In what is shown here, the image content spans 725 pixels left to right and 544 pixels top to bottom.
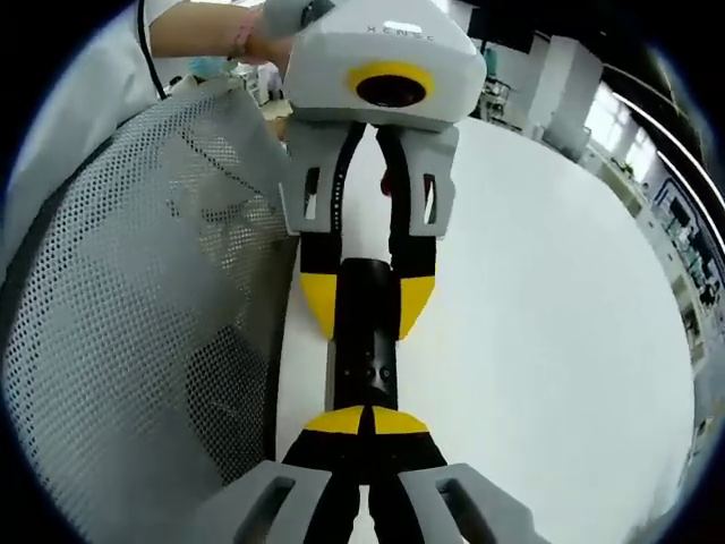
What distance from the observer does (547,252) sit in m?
0.230

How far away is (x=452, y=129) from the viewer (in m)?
0.099

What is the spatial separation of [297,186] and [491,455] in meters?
0.214

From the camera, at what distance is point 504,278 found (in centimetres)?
20.1

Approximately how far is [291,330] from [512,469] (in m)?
0.196

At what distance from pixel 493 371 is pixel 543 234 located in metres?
0.218

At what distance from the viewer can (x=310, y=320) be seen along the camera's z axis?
164 mm

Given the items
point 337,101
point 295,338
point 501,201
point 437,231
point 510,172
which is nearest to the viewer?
point 337,101

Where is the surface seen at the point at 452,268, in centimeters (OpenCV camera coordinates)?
(7.8, -1.9, 20.0)

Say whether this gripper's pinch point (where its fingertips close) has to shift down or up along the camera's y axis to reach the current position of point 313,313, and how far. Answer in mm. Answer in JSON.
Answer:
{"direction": "up", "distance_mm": 38}

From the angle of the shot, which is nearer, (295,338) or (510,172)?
(295,338)

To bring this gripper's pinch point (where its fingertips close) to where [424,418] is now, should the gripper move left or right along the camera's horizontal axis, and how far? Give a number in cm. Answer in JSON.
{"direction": "right", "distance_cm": 2.7}

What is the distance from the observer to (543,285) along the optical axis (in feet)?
0.662

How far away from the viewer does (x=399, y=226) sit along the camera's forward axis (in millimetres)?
136

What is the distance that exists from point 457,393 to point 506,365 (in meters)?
0.050

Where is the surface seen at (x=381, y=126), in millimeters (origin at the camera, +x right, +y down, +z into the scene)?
(10, -93, 114)

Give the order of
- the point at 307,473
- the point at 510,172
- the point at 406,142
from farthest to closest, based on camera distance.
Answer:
the point at 510,172
the point at 406,142
the point at 307,473

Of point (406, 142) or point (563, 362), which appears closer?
point (406, 142)

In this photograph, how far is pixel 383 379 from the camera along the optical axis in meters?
0.138

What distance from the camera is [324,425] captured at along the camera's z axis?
8.4cm

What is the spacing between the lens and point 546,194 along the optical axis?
1.040 feet

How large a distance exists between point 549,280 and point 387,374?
0.211 m

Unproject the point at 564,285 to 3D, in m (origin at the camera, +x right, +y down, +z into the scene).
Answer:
(0.232, -0.005, 0.205)

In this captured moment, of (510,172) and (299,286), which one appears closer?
(299,286)

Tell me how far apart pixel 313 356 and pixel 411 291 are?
0.251 feet

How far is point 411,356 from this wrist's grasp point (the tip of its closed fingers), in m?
0.038

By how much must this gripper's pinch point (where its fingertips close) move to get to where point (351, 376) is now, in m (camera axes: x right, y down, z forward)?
(-0.019, -0.002, 0.010)
